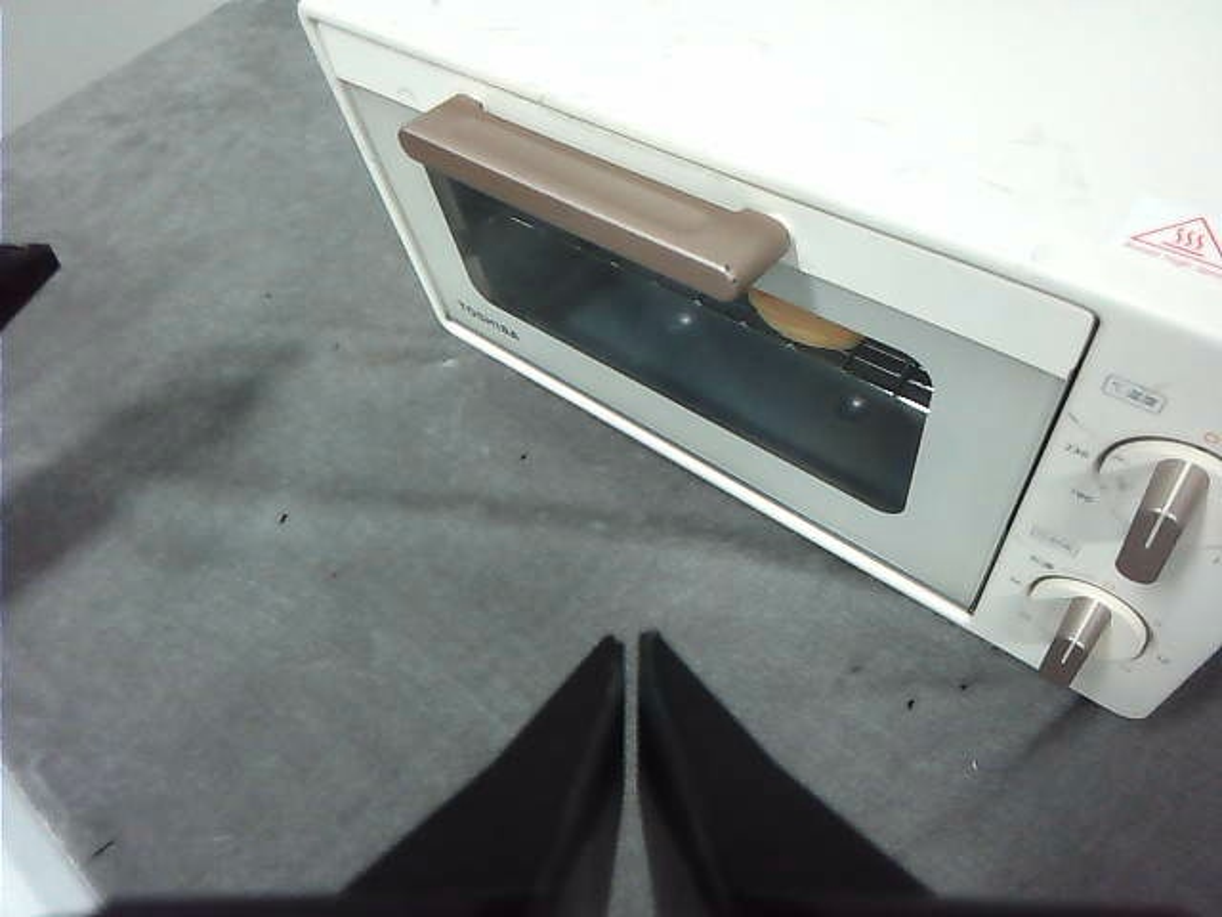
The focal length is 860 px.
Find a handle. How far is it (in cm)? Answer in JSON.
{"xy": [590, 197], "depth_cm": 24.9}
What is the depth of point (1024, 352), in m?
0.212
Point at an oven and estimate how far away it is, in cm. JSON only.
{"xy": [821, 113], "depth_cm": 23.5}
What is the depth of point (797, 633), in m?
0.368
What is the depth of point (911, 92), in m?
0.234
